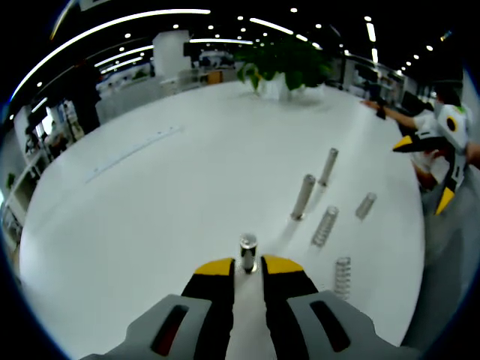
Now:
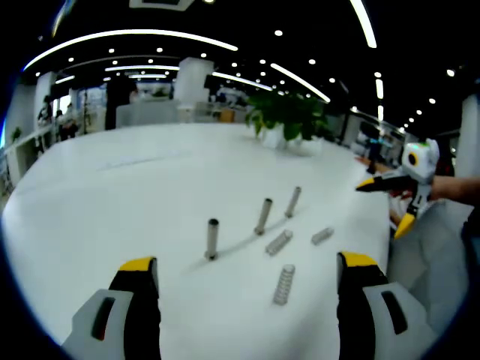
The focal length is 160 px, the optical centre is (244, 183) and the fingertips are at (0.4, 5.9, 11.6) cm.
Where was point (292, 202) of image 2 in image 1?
[327, 167]
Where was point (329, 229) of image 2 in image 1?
[370, 195]
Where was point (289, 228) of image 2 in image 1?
[331, 203]
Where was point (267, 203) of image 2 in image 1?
[308, 182]
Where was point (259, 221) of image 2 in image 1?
[298, 203]
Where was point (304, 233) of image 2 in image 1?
[346, 205]
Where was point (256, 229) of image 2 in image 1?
[294, 214]
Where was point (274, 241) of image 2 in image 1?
[320, 224]
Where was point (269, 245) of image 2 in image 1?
[316, 232]
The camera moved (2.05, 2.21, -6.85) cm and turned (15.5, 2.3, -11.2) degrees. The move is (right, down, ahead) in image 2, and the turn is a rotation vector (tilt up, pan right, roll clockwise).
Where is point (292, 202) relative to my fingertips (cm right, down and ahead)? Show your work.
Same point in image 1: (327, 167)
Lens distortion: too large to triangulate
Depth by eye ≈ 26.4 cm
Right of the camera ≈ 8.2 cm
Down from the camera ≈ 3.1 cm
Offset = (right, down, depth) - fingertips = (8.2, 3.1, 26.4) - (0.4, 5.9, 11.6) = (7.8, -2.8, 14.8) cm
Between the fingers? no
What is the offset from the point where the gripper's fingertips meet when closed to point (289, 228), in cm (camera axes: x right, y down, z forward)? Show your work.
Same point in image 1: (331, 203)
Lens distortion: large, but it mostly cancels out here
Without the rotation = (331, 203) rotated by (-15.5, -2.3, 11.2) degrees = (320, 266)
Disparity in y = 266 - 228 = 38 px
Pixels from centre = 266 - 183 = 83 px
Depth = (focal length · move down - pixels from centre · move ahead) / disparity = (160 · 2.21 - 83 · (-6.85)) / 38 = (353.6 - (-568.55)) / 38 = 922.15 / 38 = 24.3 cm
Right of the camera ≈ 7.2 cm
Down from the camera ≈ 7.2 cm
Offset = (right, down, depth) - fingertips = (7.2, 7.2, 24.3) - (0.4, 5.9, 11.6) = (6.8, 1.3, 12.7) cm
Between the fingers? no
